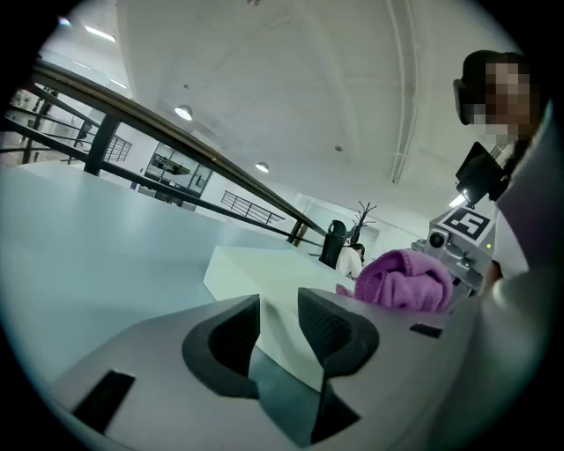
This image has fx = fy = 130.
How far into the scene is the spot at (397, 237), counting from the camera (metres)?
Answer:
About 3.174m.
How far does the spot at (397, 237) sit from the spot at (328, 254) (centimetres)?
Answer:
About 329.8cm.
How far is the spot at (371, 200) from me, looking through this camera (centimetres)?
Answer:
About 360.0cm.
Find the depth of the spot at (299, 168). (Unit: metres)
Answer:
About 4.773m.
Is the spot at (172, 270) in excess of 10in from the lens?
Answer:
No.
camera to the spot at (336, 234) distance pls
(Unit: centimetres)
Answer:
About 144.8cm.
